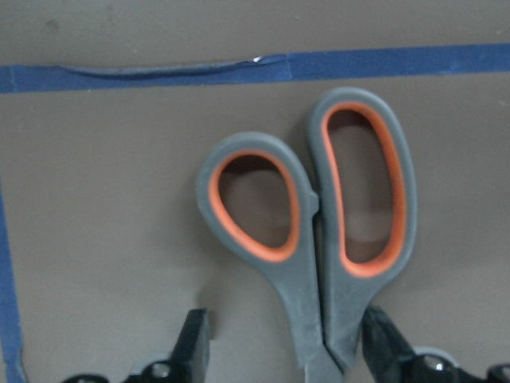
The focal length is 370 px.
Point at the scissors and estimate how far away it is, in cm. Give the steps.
Location: (324, 313)
Edge pixels: (262, 273), (414, 178)
Apparent span = √((414 - 262)² + (273 - 178)²) = 179 px
Real span ≈ 6.9 cm
Depth = focal length × real span / apparent span = 370 × 6.9 / 179 = 14.3 cm
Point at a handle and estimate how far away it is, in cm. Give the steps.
Location: (351, 282)
Edge pixels: (324, 229), (415, 221)
Apparent span = √((415 - 324)² + (229 - 221)²) = 91 px
Real span ≈ 3.7 cm
Depth = focal length × real span / apparent span = 370 × 3.7 / 91 = 15.0 cm
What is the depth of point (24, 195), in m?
0.148
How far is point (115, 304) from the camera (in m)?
0.155
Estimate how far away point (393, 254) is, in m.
0.147
